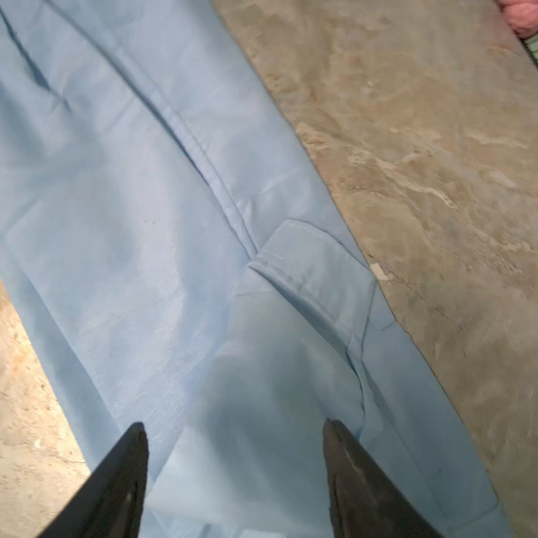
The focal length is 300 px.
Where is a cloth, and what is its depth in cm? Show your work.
Pixel: (202, 309)
Endpoints: (37, 354), (326, 188)
Span in pixels = √((326 - 37)² + (354 - 188)²) = 333 px
Real span ≈ 26.2 cm
Depth = focal length × real span / span in pixels = 300 × 26.2 / 333 = 23.6 cm
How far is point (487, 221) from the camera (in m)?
0.310
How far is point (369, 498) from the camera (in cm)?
6.4
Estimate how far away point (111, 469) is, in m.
0.072
